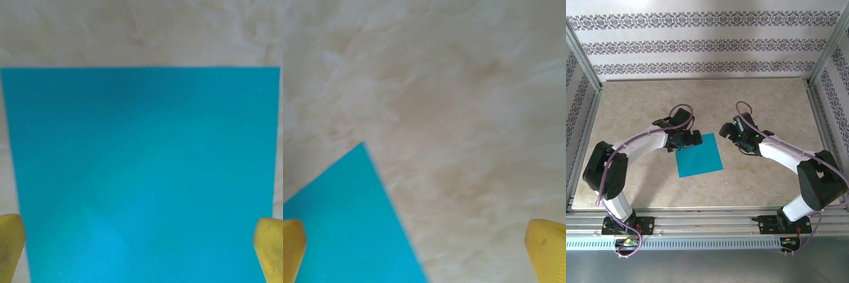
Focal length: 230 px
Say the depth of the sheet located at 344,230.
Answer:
21.8 centimeters
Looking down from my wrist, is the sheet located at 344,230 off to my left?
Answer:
yes
